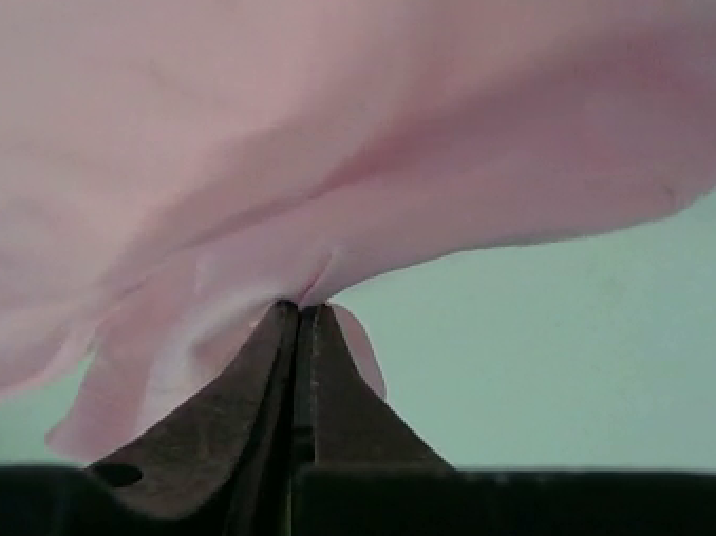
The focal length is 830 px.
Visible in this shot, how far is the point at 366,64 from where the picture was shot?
0.814ft

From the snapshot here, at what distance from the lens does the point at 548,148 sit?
25.5cm

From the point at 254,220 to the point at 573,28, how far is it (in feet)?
0.406

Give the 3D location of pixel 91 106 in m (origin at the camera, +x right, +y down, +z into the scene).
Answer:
(-0.090, -0.055, 0.275)

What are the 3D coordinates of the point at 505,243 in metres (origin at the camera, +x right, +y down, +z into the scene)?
(0.048, -0.008, 0.275)

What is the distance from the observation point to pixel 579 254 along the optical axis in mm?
273

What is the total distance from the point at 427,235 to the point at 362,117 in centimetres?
4.7

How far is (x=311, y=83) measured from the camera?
0.255m

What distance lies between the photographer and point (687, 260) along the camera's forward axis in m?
0.267

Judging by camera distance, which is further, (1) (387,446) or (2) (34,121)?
(2) (34,121)

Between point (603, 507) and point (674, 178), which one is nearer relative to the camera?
point (603, 507)

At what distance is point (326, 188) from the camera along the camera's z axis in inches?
10.86

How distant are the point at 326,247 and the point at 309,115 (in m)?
0.048

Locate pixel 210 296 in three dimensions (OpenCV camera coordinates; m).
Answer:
(-0.055, 0.010, 0.306)

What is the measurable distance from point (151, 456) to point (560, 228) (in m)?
0.207

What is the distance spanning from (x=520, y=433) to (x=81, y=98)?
0.668 ft

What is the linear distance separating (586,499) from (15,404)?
14.97 inches

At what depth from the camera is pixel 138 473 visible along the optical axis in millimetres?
75

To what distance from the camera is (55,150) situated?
0.946 ft

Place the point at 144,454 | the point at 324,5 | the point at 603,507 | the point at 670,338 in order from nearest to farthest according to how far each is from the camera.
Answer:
the point at 603,507
the point at 144,454
the point at 324,5
the point at 670,338

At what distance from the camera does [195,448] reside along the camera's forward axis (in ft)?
0.276

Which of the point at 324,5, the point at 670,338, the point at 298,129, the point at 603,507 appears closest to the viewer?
the point at 603,507

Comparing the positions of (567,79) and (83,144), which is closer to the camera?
(567,79)
